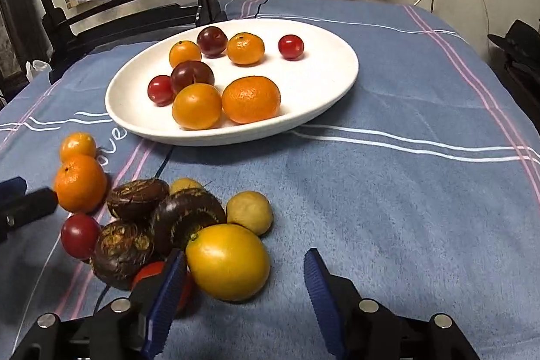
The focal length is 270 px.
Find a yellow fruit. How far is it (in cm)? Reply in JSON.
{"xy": [228, 264], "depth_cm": 11.1}
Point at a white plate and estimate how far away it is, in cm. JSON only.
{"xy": [313, 82], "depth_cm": 24.4}
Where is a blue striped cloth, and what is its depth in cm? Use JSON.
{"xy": [425, 190], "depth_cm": 15.5}
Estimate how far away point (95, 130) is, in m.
0.253
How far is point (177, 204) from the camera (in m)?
0.131
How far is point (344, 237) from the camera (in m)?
0.146
